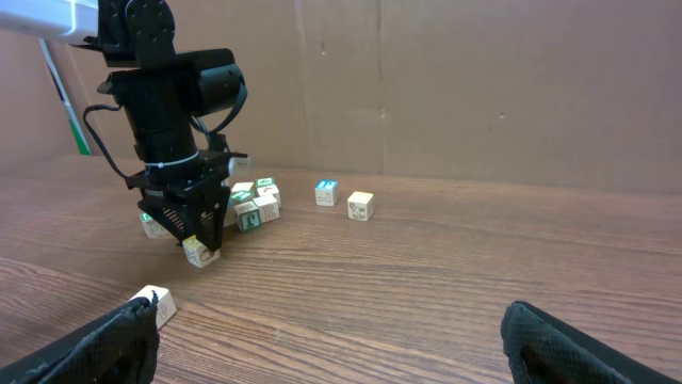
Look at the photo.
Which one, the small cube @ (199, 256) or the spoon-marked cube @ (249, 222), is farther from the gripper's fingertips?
spoon-marked cube
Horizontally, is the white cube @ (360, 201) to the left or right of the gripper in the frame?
right
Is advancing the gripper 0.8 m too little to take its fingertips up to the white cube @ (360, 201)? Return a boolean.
False
